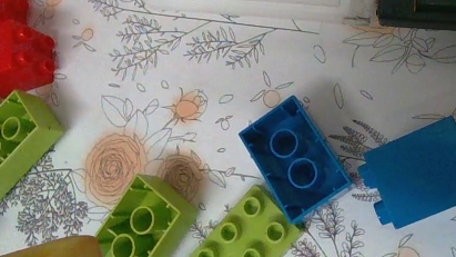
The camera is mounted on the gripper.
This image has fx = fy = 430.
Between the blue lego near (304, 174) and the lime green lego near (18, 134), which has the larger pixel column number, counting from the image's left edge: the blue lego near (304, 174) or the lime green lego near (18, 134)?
the blue lego

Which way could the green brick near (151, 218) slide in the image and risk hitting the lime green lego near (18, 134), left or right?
left

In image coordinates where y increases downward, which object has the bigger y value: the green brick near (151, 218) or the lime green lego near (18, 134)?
the green brick

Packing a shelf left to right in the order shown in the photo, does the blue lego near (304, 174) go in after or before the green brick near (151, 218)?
after

